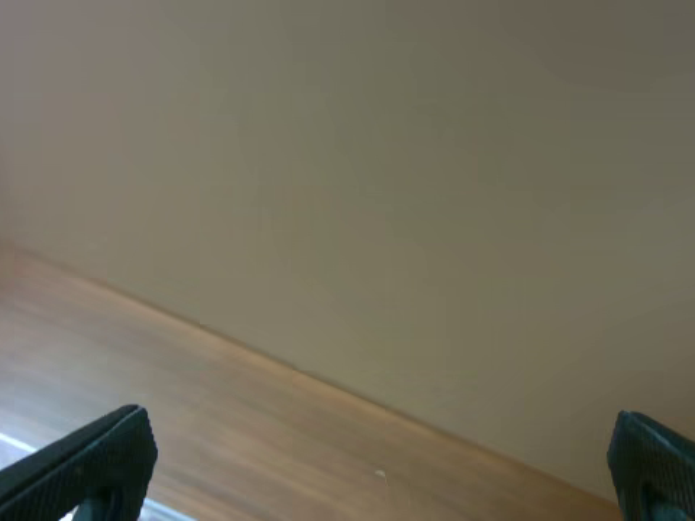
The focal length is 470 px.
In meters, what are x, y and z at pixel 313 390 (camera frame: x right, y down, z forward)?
(-0.053, 0.207, 0.758)

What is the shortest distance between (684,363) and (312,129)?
0.52 metres

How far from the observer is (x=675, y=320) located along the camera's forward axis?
1.655ft

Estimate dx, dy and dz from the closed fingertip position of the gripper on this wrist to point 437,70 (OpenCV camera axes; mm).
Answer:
(84, -224, 366)

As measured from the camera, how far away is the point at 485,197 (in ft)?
1.68

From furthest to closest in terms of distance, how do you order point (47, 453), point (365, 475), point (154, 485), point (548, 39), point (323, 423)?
point (323, 423) → point (365, 475) → point (154, 485) → point (548, 39) → point (47, 453)

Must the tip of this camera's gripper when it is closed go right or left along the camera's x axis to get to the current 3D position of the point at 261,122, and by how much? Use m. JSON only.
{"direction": "left", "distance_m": 0.108}

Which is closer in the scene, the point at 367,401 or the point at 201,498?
the point at 201,498

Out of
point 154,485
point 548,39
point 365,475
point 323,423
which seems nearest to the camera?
point 548,39

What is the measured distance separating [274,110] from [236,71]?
2.34 inches

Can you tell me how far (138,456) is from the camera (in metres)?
0.09

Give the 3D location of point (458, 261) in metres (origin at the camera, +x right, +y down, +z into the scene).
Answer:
(0.136, 0.001, 0.566)

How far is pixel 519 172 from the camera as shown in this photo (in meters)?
0.48

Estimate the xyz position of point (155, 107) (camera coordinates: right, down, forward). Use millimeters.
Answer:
(-241, -193, 609)

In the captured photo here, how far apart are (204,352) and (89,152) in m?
0.34

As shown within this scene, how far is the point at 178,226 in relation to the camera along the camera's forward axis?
702mm

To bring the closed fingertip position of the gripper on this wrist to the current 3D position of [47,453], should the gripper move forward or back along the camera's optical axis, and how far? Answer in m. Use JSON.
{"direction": "back", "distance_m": 0.020}

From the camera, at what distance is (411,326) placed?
644 millimetres

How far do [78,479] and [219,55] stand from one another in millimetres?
546

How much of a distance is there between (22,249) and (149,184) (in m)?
0.36

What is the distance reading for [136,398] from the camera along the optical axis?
2.272ft

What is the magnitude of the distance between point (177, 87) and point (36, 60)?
8.39 inches

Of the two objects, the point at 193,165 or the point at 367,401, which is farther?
the point at 367,401

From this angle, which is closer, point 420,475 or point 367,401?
point 420,475

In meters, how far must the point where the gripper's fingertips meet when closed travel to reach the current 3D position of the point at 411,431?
0.68

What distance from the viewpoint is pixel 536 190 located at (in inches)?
19.19

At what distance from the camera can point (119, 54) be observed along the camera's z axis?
0.59 meters
